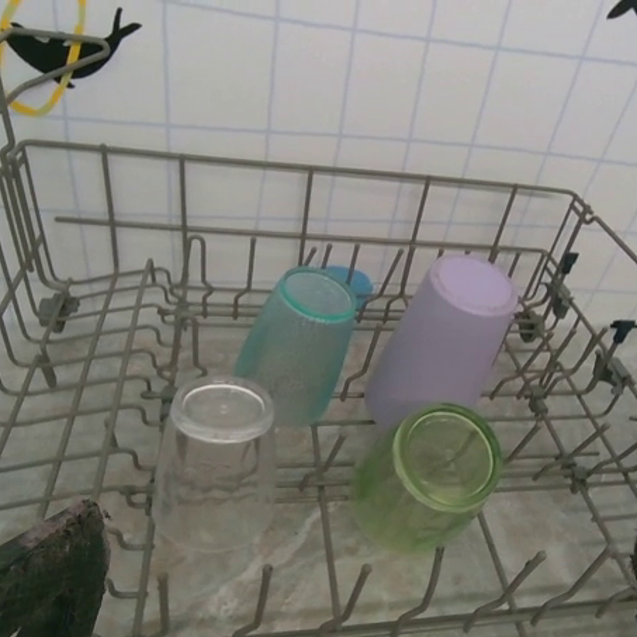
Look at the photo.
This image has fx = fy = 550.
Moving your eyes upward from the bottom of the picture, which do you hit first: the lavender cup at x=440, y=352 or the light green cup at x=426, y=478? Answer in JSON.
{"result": "the light green cup"}
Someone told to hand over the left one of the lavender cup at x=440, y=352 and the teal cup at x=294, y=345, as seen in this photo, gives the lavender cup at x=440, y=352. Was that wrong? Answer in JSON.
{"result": "yes"}
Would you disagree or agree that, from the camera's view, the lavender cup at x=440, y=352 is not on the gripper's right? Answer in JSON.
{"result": "disagree"}
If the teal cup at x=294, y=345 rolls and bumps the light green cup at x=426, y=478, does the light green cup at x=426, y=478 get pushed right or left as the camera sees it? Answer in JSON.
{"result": "right"}
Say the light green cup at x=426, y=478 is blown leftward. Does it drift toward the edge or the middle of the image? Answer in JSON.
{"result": "the middle"}
